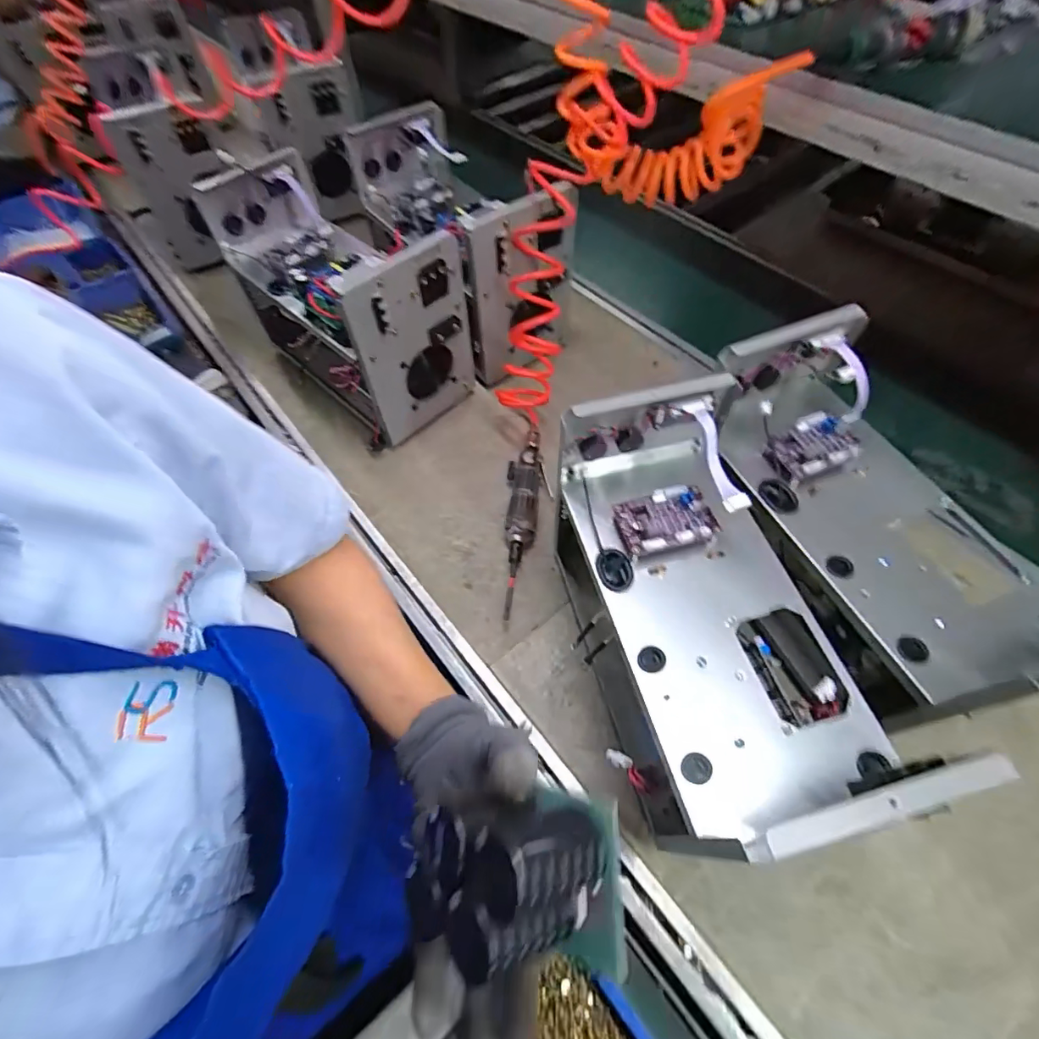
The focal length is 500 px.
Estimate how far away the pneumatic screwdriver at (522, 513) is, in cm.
72.2
